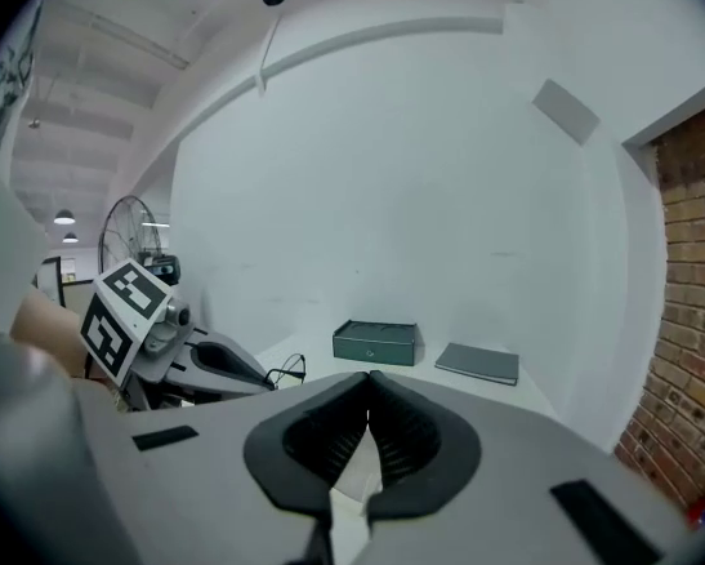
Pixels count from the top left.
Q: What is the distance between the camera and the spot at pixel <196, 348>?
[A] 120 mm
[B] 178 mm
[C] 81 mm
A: B
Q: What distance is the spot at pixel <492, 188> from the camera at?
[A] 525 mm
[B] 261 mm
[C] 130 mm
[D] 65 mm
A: A
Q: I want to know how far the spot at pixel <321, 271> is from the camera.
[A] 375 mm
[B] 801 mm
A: B
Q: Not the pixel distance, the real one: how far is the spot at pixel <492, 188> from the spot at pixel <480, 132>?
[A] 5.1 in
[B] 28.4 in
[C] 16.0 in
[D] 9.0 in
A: D
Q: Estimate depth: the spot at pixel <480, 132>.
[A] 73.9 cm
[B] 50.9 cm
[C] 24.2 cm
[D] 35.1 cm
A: B
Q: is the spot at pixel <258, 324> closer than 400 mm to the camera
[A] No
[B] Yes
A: A
